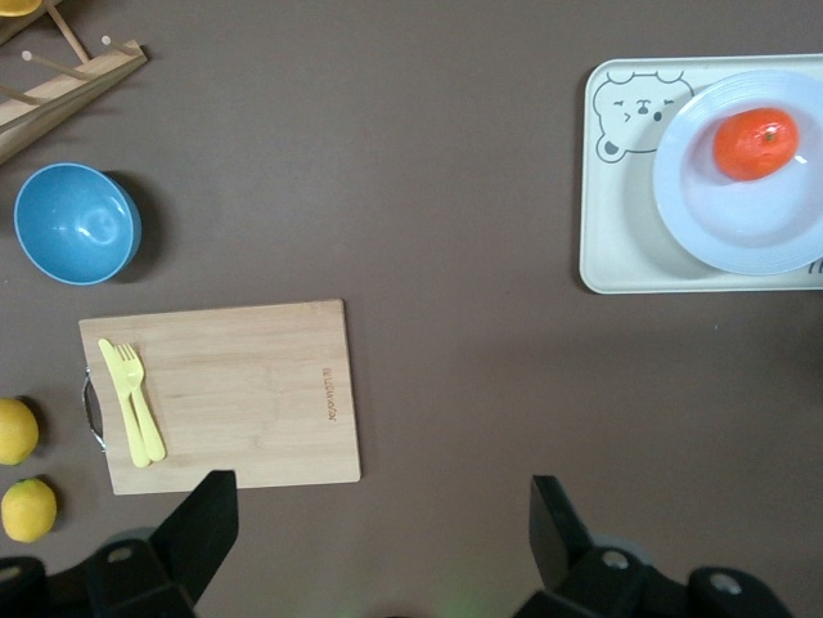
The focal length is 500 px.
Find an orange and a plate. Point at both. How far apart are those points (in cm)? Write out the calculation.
Orange: pixel (755, 142), depth ≈ 52.4 cm
Plate: pixel (759, 225), depth ≈ 59.1 cm
Gap across the image ≈ 9.2 cm
Depth gap = 59.1 − 52.4 = 6.7 cm
Straight-line distance = √(gap across the image² + depth gap²) = √(9.2² + 6.7²) = 11.4 cm
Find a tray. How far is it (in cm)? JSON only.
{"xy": [630, 254], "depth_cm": 59.8}
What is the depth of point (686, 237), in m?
0.59
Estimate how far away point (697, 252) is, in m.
0.59
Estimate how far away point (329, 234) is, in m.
0.60
